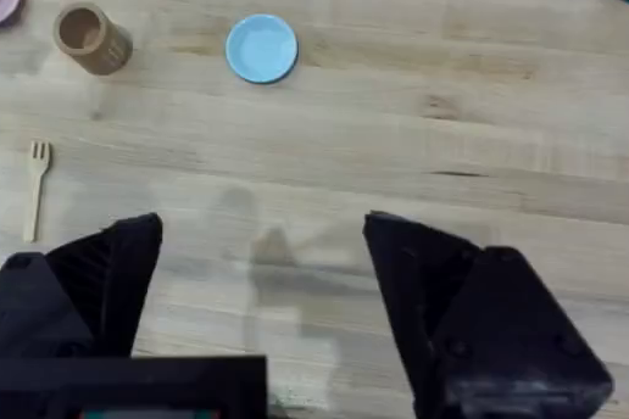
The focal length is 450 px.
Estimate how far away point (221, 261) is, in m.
0.485
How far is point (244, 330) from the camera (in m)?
0.476
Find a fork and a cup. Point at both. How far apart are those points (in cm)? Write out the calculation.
Fork: at (39, 157), depth ≈ 50.9 cm
Cup: at (90, 39), depth ≈ 49.8 cm
Difference across the image ≈ 14.6 cm
Depth difference = 50.9 - 49.8 = 1.1 cm
Straight-line distance = √(difference across the image² + depth difference²) = √(14.6² + 1.1²) = 14.6 cm
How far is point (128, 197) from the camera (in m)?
0.499
